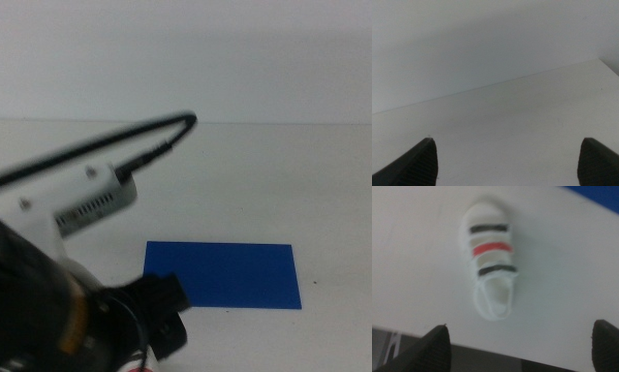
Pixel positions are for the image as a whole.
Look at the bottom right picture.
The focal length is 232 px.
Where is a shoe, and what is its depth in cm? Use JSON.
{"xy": [490, 261], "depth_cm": 22.8}
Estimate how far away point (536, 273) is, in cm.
29.0
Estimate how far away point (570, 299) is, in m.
0.31
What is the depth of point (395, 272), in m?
0.25
